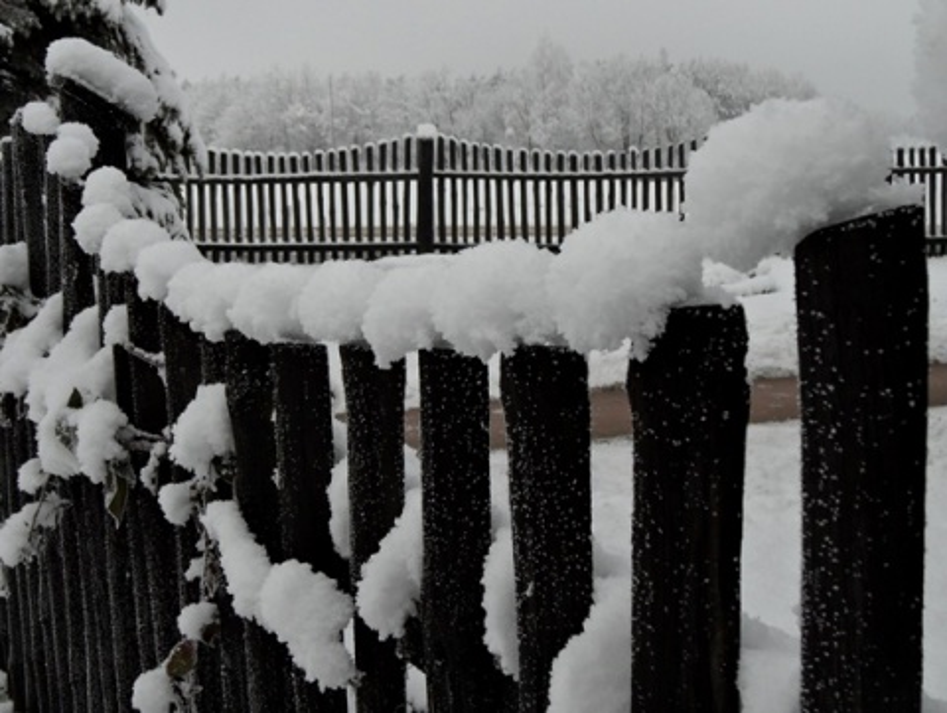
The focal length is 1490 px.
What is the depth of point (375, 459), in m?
1.675
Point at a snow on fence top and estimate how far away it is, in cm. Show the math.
Location: (103, 76)
Edges: (50, 46), (156, 107)
Span in the image = √((156 - 50)² + (107 - 46)²) = 122 px
Real span ≈ 19.2 cm
Distance = focal length × real span / span in the image = 1490 × 19.2 / 122 = 234.5 cm
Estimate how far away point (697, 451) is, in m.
1.302
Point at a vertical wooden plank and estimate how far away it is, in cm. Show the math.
Location: (863, 459)
Edges: (863, 712), (867, 218)
Span in the image = √((867 - 863)² + (712 - 218)²) = 494 px
Real span ≈ 40.2 cm
Distance = focal length × real span / span in the image = 1490 × 40.2 / 494 = 121.3 cm
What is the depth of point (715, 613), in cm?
133.4
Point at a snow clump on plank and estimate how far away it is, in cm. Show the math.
Location: (788, 178)
Edges: (685, 212), (888, 141)
Span in the image = √((888 - 685)² + (212 - 141)²) = 215 px
Real span ≈ 17.2 cm
Distance = focal length × real span / span in the image = 1490 × 17.2 / 215 = 119.2 cm
